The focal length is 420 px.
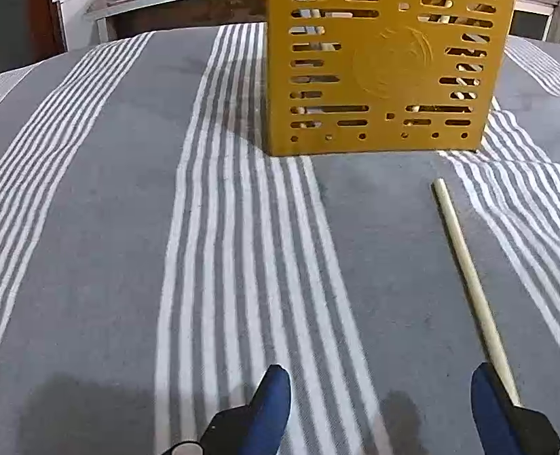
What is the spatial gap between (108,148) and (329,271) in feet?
0.66

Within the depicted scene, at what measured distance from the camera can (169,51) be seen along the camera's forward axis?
44.9 cm

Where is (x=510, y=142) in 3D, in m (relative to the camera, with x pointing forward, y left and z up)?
(0.282, -0.172, 0.069)

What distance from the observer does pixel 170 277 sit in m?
0.20

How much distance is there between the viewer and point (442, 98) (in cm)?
25.3

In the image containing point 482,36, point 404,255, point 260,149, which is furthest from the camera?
point 260,149

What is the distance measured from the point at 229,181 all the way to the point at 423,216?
0.12 metres

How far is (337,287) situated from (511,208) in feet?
0.41

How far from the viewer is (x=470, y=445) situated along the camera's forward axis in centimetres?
12.6

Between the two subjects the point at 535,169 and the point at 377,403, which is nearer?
the point at 377,403

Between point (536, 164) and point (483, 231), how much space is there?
0.10 metres

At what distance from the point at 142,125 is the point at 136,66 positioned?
15.4 centimetres

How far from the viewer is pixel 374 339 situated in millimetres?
165

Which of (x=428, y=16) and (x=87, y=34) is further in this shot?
(x=87, y=34)

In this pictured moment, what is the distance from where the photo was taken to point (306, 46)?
9.03 inches

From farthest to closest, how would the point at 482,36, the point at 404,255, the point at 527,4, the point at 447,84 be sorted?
the point at 527,4
the point at 447,84
the point at 482,36
the point at 404,255

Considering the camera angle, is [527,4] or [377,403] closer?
[377,403]

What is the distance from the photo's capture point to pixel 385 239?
0.21m

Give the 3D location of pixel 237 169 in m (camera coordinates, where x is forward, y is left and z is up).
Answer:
(0.263, 0.028, 0.036)

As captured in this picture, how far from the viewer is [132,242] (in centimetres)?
21.8

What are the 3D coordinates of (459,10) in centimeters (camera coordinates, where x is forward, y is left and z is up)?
(21.3, -9.9, 13.5)

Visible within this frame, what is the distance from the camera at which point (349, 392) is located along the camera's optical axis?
14.8cm

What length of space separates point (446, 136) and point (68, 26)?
152.6cm
